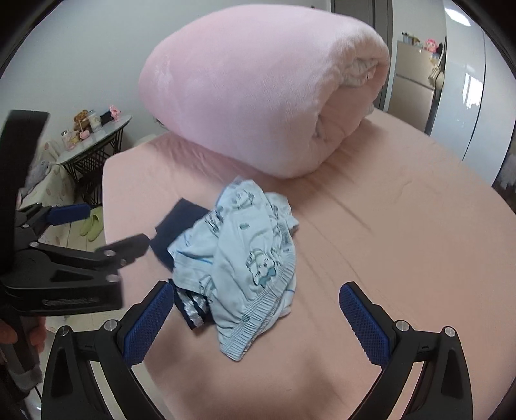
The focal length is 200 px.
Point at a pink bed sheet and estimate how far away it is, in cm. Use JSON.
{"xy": [393, 216], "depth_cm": 31.1}
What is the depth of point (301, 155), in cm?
30.4
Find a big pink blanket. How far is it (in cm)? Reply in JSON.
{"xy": [267, 86], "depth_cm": 22.2}
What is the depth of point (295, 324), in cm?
20.5
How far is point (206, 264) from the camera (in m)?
0.20
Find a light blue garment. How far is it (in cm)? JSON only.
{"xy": [237, 257], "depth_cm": 19.6}
